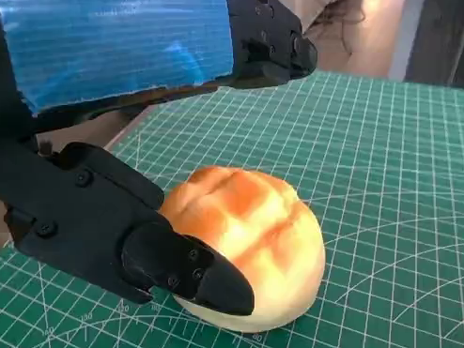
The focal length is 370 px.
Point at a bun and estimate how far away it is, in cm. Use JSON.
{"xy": [257, 232], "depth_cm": 14.1}
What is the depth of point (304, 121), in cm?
27.7
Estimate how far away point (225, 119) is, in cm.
28.4
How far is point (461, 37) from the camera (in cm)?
109.9
